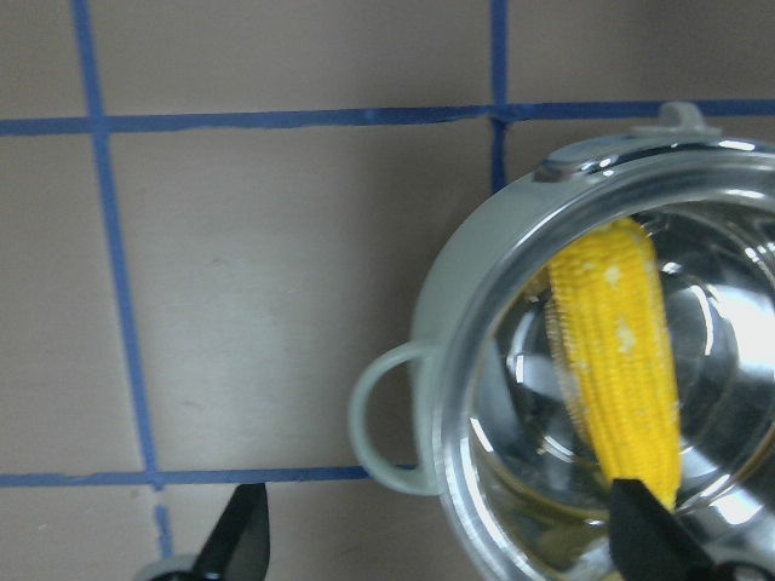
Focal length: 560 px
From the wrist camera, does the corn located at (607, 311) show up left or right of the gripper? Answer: right
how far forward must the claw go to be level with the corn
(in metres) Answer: roughly 0.137 m
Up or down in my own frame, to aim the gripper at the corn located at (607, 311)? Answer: up
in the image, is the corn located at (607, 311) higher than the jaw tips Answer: yes
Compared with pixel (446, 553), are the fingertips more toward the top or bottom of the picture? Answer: top
